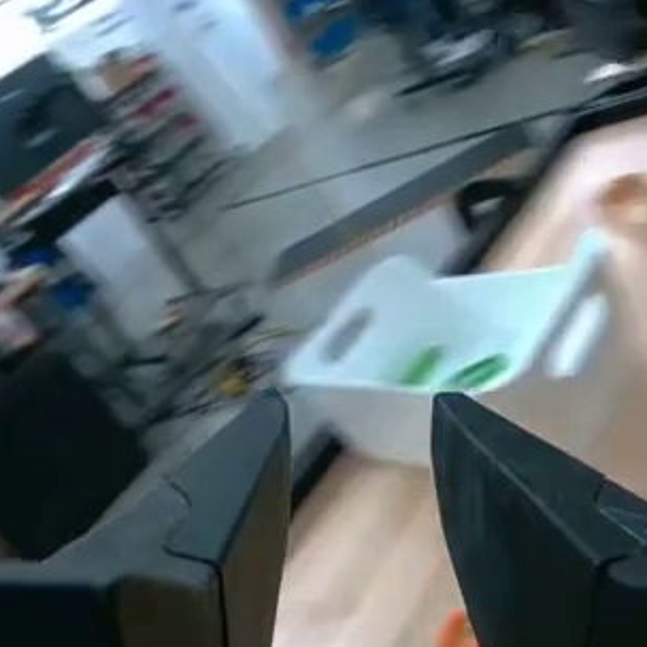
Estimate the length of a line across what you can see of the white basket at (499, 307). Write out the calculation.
Real span ≈ 20.5 cm
Edges: (286, 382), (620, 336)
Span in pixels = √((620 - 286)² + (382 - 336)²) = 337 px
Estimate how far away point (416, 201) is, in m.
3.31
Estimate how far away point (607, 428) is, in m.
0.38
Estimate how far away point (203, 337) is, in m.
3.45
